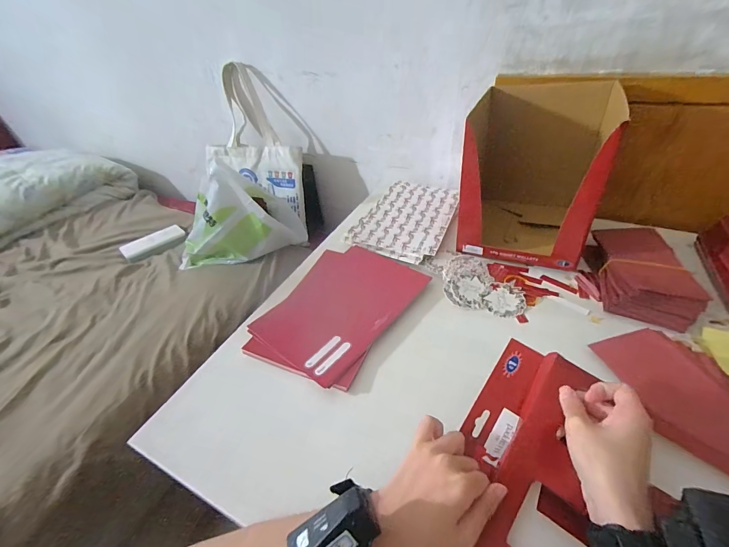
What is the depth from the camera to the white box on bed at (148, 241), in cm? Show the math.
Edges: (123, 256), (186, 231)
Real span across the view ≈ 20.8 cm
Span in pixels = √((186 − 123)² + (256 − 231)²) = 68 px
Focal length ≈ 330 px
Distance from the camera = focal length × real span / span in pixels = 330 × 20.8 / 68 = 100.9 cm
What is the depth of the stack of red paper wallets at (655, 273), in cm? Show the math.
Edges: (599, 293), (708, 294)
Real span across the view ≈ 17.4 cm
Span in pixels = √((708 − 599)² + (294 − 293)²) = 109 px
Distance from the camera = focal length × real span / span in pixels = 330 × 17.4 / 109 = 52.7 cm
